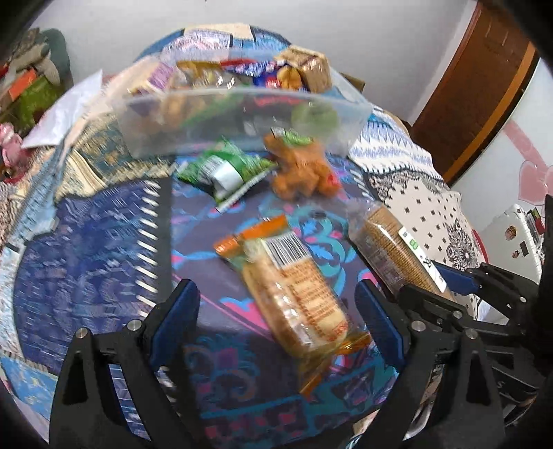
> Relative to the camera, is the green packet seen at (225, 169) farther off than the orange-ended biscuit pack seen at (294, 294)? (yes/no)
Yes
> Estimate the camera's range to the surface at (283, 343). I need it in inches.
4.1 in
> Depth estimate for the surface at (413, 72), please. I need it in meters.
1.227 m
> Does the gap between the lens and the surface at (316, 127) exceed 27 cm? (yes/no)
No
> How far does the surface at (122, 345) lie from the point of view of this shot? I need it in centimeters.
5.0 cm
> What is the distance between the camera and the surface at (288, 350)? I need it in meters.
0.103 m
